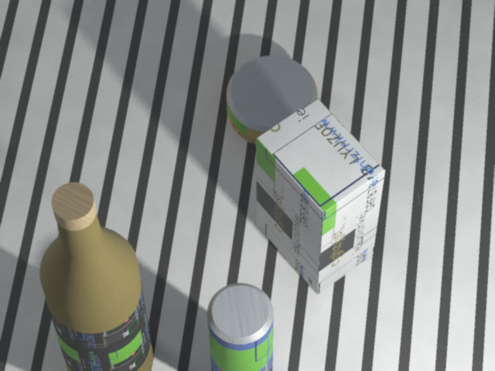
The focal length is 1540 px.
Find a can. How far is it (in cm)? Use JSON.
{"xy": [267, 94], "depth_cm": 143.6}
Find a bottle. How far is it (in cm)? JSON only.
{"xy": [93, 290], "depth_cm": 115.4}
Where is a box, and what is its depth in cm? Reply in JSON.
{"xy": [317, 194], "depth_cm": 124.4}
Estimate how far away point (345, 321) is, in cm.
136.5
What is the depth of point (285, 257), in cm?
139.4
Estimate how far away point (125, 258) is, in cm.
117.0
